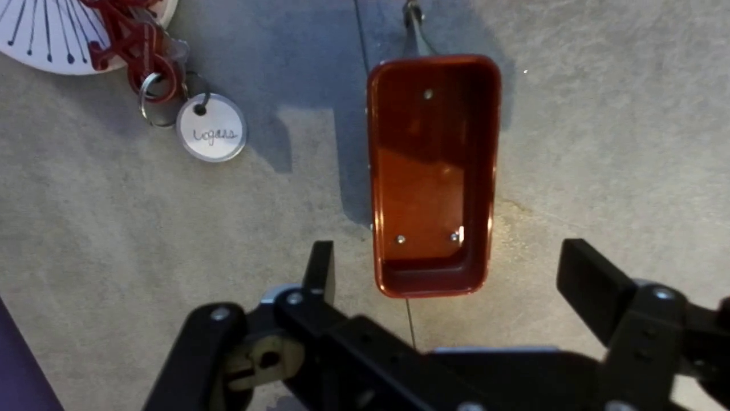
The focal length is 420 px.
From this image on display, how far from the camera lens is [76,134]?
0.203 m

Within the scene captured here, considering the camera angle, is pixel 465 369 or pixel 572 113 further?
pixel 572 113

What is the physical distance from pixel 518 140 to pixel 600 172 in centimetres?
4.6

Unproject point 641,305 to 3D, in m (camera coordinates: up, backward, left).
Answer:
(-0.025, -0.106, -0.070)

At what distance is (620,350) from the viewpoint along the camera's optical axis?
0.086m

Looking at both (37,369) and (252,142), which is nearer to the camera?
(252,142)

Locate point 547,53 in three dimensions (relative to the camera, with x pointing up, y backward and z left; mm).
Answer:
(70, -189, -82)

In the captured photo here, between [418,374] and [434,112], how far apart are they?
0.360 ft

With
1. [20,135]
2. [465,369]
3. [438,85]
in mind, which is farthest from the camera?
[20,135]

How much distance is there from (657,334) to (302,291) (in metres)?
0.086

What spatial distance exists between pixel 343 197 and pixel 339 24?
8.1 centimetres

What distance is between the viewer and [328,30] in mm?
186

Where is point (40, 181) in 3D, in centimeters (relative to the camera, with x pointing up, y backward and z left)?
(1.4, -21.2, 16.5)

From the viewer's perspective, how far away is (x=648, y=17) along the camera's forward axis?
0.604 feet

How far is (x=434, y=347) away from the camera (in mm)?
248

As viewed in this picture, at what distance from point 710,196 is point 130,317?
1.048 feet

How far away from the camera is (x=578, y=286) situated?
0.477 ft

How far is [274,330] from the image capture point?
0.112 meters

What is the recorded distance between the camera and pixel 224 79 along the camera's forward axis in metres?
0.194

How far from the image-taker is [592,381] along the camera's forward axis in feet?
0.253

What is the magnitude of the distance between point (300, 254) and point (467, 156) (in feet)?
0.347

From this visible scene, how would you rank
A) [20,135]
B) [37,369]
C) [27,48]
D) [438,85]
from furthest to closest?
[37,369]
[20,135]
[27,48]
[438,85]

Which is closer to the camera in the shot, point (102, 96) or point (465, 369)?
point (465, 369)
